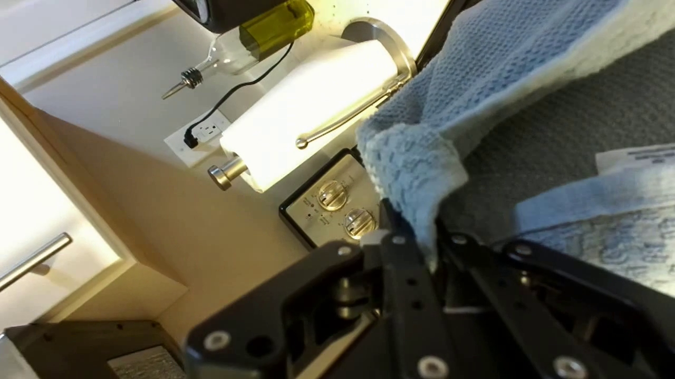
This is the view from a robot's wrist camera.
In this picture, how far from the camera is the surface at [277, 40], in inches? 27.2 in
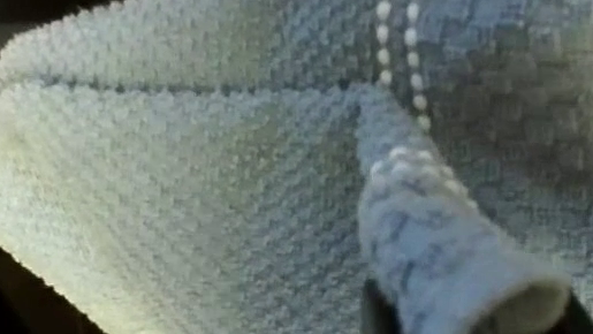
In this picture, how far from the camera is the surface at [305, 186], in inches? 8.4 in
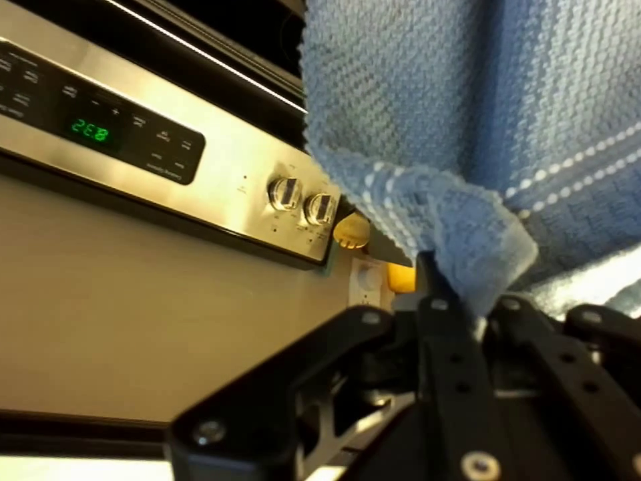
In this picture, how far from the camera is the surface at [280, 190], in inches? 28.3 in
